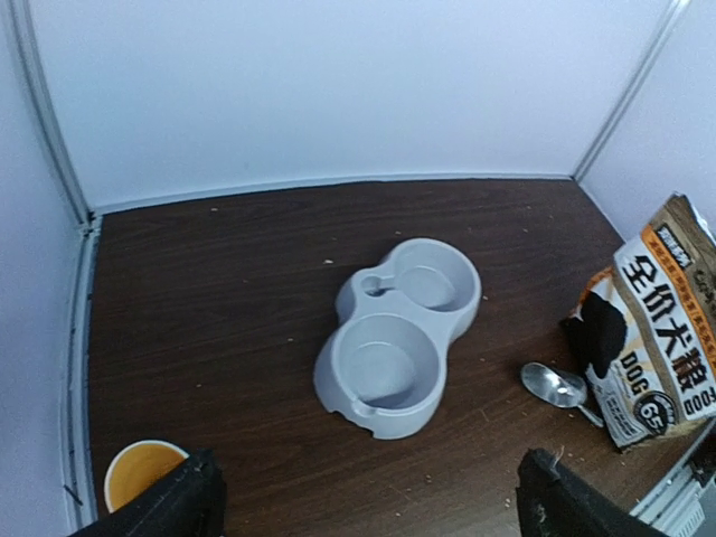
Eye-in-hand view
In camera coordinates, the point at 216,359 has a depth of 43.2 cm.
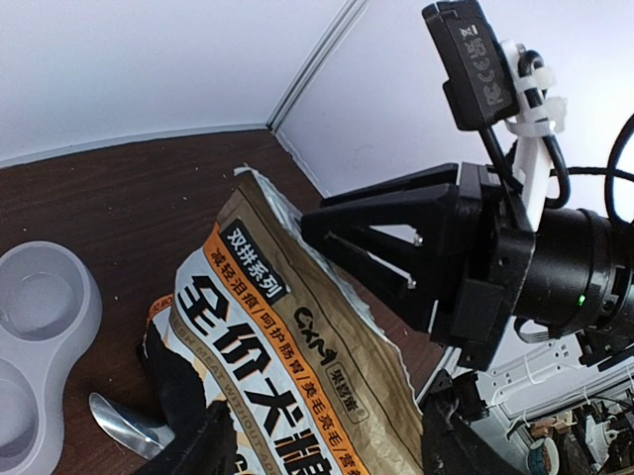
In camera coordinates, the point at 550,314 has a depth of 11.9 cm.
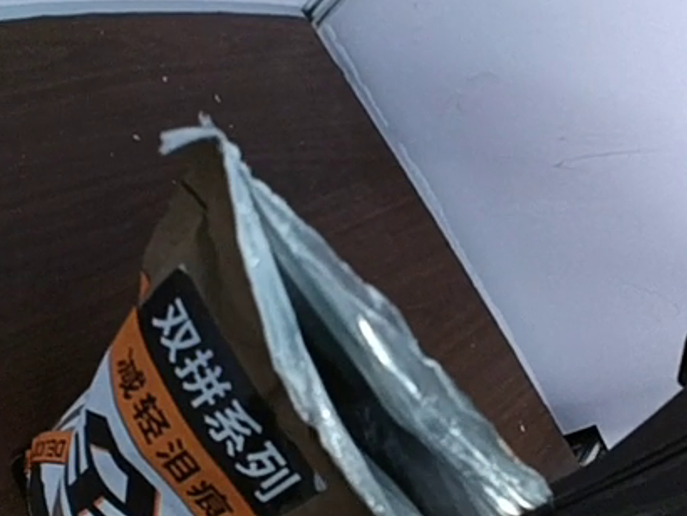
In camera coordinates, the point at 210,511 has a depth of 13.3 cm.
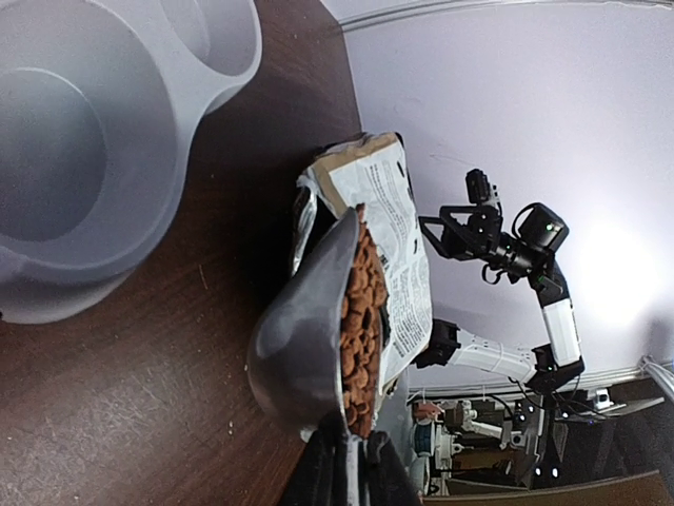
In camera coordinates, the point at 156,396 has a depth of 18.9 cm.
